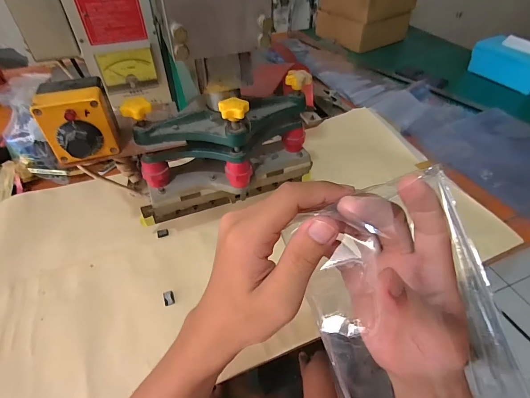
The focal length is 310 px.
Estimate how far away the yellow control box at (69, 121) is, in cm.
37.4
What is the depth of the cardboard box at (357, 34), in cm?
131.0
